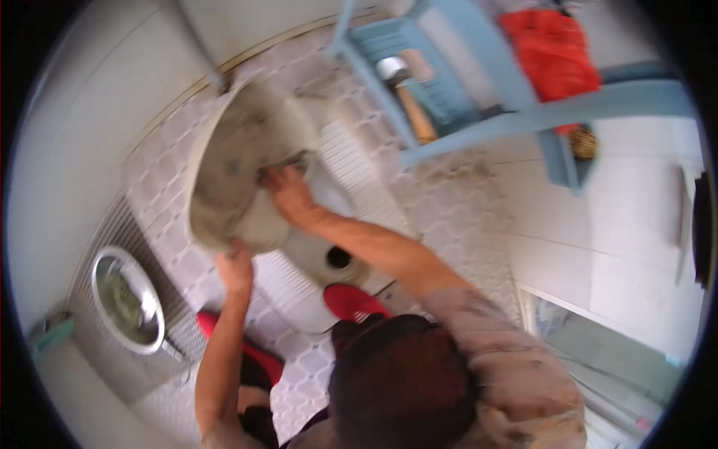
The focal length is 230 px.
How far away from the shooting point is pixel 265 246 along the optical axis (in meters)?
0.435

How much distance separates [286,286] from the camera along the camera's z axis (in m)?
0.487

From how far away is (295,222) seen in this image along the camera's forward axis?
0.430 metres

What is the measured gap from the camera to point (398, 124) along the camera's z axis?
46.4 cm

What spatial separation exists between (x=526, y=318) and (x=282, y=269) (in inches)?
41.05

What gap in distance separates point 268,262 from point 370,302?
0.242 meters

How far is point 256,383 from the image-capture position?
0.382 m

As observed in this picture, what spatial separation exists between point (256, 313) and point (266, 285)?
0.073m

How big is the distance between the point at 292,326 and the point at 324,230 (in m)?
0.251

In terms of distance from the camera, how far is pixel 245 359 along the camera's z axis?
396mm

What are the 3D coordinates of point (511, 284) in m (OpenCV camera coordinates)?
(0.620, 0.223, 0.764)

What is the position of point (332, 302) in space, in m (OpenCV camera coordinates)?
(-0.058, 0.161, 0.494)

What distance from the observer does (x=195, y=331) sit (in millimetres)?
521

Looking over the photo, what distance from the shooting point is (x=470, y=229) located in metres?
0.582

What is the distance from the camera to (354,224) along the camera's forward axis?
15.05 inches

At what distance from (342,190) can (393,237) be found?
0.675 ft

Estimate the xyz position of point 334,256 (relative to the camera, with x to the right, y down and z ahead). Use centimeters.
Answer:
(-6.9, 7.4, 64.2)
